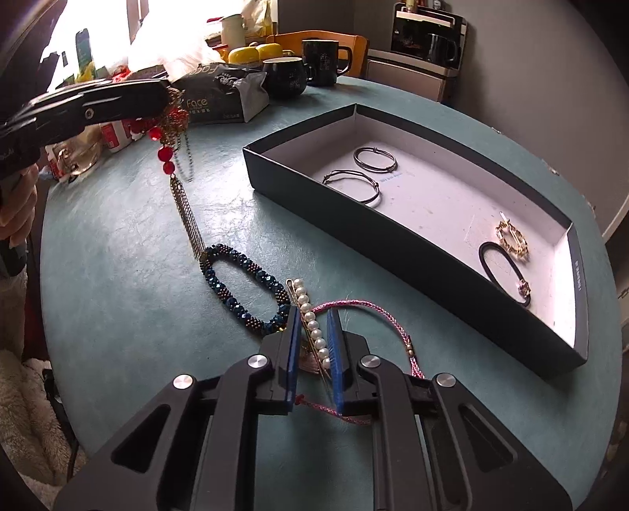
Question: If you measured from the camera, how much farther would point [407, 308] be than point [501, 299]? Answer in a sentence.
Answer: The camera's distance to point [407, 308] is greater than its distance to point [501, 299] by 4.1 centimetres.

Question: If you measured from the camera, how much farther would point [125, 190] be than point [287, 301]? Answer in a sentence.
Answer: The camera's distance to point [125, 190] is greater than its distance to point [287, 301] by 8.1 centimetres.

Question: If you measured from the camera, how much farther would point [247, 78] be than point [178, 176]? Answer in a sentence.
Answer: The camera's distance to point [247, 78] is greater than its distance to point [178, 176] by 5.1 centimetres.

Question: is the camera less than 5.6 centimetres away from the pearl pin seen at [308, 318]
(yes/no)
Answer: No.

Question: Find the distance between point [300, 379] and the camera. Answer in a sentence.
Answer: Looking through the camera, point [300, 379] is about 11.3 centimetres away.

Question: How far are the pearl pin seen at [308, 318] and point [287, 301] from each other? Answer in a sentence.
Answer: The distance from the pearl pin seen at [308, 318] to point [287, 301] is 1.8 centimetres.

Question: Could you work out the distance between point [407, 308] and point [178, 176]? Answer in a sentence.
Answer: Between point [407, 308] and point [178, 176], the distance is 25.3 centimetres.

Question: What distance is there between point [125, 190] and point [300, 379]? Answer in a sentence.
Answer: Between point [125, 190] and point [300, 379], the distance is 27.9 centimetres.

